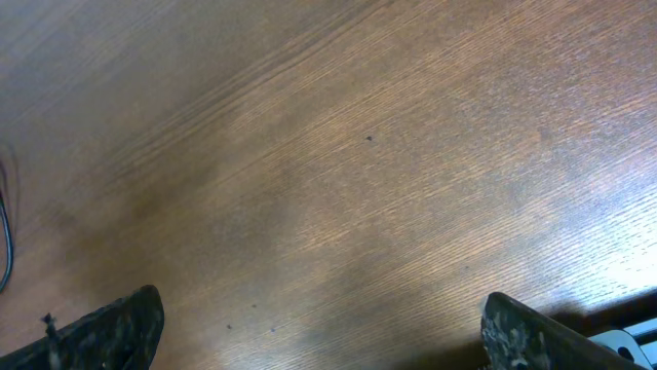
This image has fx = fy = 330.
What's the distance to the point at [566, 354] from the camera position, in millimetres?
approx. 64 millimetres
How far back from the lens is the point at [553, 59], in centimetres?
approx. 27.3 centimetres
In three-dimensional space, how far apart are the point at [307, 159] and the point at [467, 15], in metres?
approx. 0.197 metres
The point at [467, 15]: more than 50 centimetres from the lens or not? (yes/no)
no
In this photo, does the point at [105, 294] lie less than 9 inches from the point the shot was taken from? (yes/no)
no
